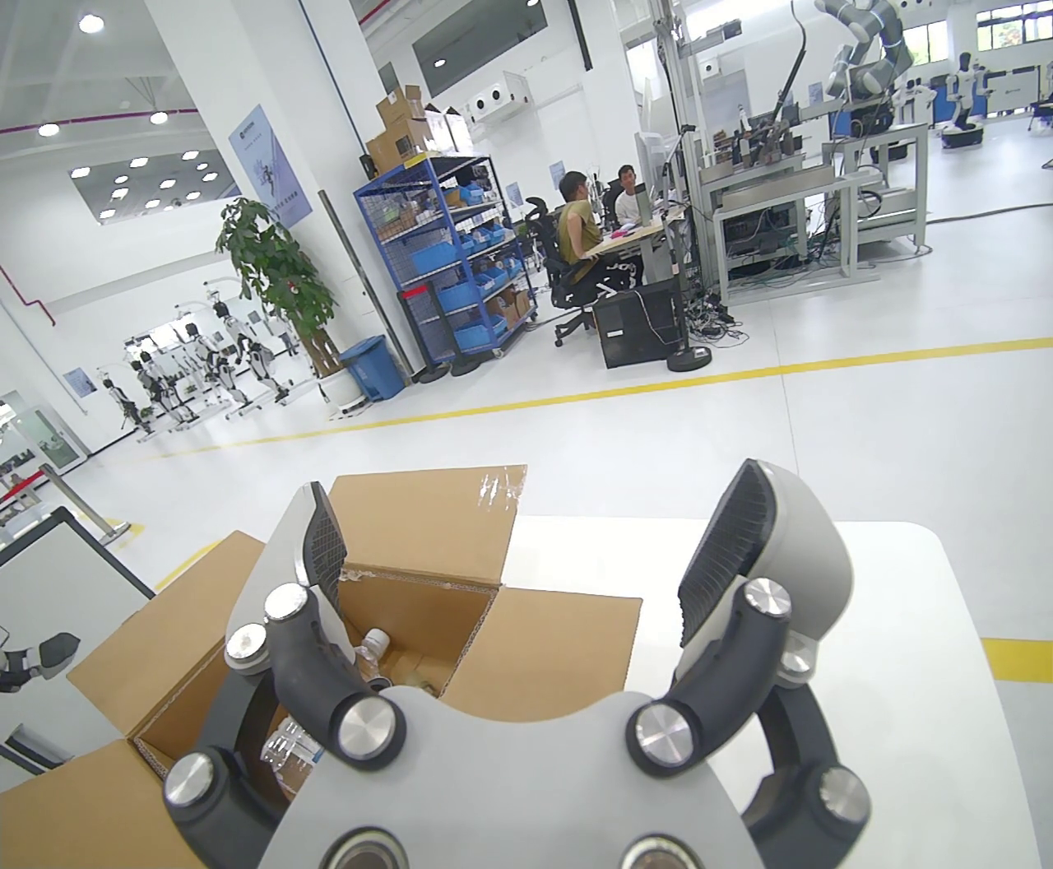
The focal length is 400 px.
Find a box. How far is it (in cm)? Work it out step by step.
Pixel: (404, 104)
Endpoints: (378, 112), (421, 100)
Apparent size = sqrt((421 - 378)^2 + (112 - 100)^2) = 45 px
Physical size: about 36.3 cm
Distance = focal length * physical size / apparent size = 400 * 36.3 / 45 = 322.7 cm
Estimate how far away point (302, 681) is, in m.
0.070
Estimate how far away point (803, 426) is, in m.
1.509
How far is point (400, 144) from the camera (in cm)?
312.3
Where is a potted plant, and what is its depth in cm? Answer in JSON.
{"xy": [272, 263], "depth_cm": 322.2}
